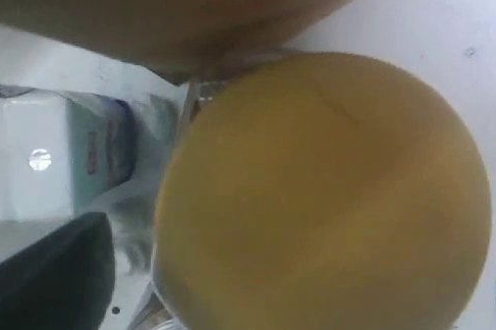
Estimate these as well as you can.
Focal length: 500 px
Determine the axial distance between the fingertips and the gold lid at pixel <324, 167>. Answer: 16 millimetres
